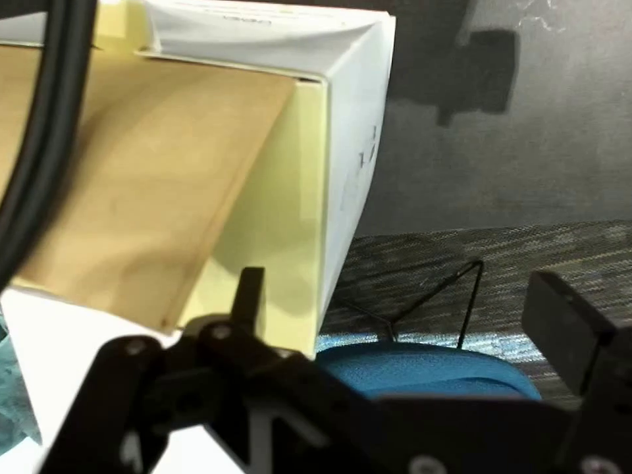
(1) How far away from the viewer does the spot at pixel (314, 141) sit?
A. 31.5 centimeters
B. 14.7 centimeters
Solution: B
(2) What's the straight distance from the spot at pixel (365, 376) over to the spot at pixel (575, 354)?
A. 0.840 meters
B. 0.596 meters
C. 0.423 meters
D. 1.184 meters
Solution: A
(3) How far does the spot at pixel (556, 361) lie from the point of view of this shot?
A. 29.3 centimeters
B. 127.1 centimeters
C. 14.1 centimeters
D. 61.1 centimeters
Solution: C
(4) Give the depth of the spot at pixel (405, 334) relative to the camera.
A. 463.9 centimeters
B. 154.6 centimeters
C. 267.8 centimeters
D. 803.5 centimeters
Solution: B
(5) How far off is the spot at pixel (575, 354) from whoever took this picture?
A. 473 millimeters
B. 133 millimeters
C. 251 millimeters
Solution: B
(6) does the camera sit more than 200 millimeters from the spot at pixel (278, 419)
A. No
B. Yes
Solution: A
